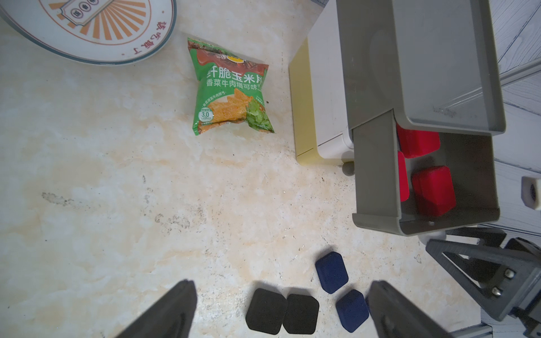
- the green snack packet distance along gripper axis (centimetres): 25.0
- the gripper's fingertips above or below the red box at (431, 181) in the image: below
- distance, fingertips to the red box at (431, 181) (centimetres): 25.8
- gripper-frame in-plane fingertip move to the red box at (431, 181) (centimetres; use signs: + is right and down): [20.2, 2.6]
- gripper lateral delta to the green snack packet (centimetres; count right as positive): -6.9
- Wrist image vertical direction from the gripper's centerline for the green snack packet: up
